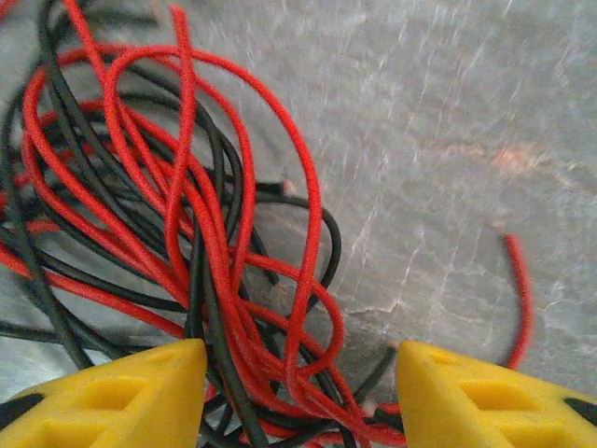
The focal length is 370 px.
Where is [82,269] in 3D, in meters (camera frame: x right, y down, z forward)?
(-0.075, 0.017, 0.124)

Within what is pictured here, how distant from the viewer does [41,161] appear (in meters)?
0.115

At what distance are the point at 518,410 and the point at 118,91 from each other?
0.146 m

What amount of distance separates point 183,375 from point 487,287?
11.2 centimetres

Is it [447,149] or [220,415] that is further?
[447,149]

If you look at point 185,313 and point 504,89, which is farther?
point 504,89

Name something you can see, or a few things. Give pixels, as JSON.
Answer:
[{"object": "cables", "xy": [187, 216]}]

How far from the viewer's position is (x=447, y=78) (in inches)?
5.59

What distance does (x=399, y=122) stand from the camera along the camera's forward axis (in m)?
0.139

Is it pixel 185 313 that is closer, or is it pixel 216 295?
pixel 216 295

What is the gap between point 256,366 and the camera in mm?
99

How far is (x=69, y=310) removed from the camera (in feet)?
0.402

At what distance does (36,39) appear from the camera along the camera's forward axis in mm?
130

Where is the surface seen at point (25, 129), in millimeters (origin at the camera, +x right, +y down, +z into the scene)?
(-86, -28, 112)

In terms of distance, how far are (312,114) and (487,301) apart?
95 millimetres

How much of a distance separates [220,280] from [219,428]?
0.189ft

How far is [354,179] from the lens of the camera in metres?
0.135

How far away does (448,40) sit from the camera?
0.143 metres
